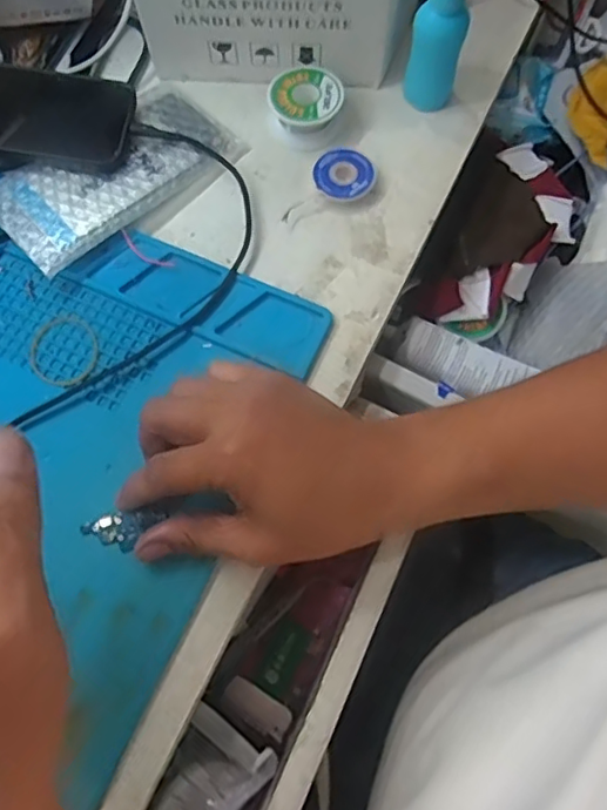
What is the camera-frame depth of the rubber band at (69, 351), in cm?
41.9
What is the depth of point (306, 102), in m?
0.46
